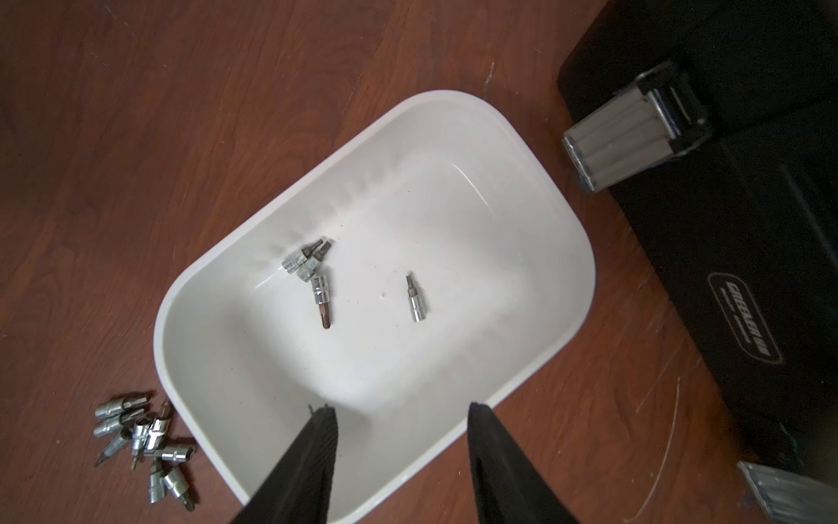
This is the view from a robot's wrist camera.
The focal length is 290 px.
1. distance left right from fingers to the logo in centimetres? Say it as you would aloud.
twenty centimetres right
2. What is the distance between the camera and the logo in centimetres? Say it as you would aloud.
eighteen centimetres
